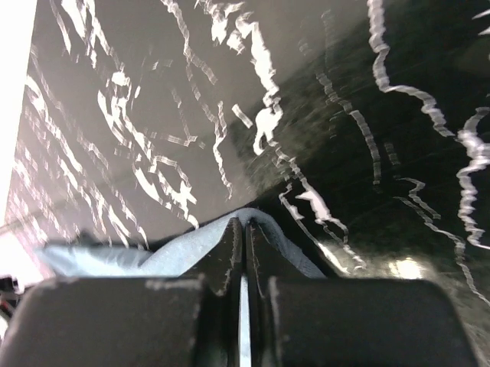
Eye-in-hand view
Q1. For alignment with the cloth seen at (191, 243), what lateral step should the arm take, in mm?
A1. 34 mm left.

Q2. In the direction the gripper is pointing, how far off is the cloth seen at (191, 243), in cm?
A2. Estimated 1.3 cm.

